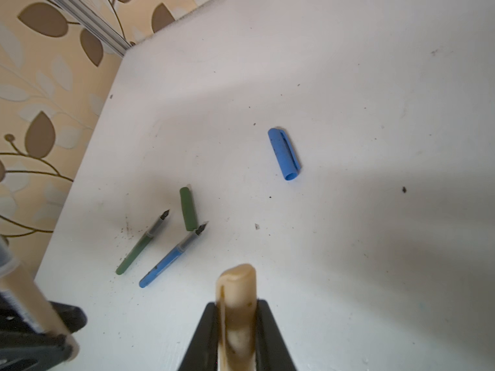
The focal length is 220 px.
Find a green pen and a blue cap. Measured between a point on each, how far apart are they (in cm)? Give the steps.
Green pen: at (139, 245), depth ≈ 30.5 cm
Blue cap: at (284, 153), depth ≈ 21.4 cm
Offset in the image plane ≈ 21.1 cm
Depth offset = 30.5 - 21.4 = 9.1 cm
Straight-line distance = sqrt(offset in the image plane^2 + depth offset^2) = sqrt(21.1^2 + 9.1^2) = 23.0 cm
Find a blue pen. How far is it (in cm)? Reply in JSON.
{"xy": [169, 257], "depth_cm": 26.3}
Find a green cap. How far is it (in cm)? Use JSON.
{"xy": [188, 209], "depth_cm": 27.0}
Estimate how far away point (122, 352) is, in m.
0.275
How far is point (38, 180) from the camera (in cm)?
56.2
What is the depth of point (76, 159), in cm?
62.4
